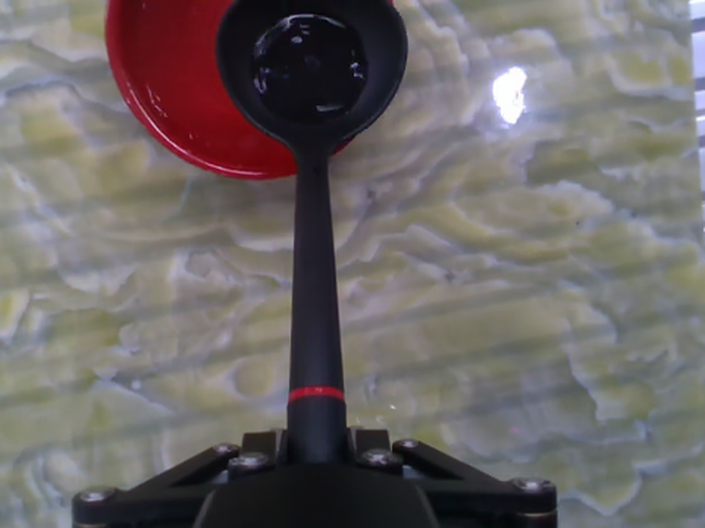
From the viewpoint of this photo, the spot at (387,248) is 462 millimetres away.
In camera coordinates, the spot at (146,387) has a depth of 457 millimetres.
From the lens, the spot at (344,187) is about 450 millimetres away.
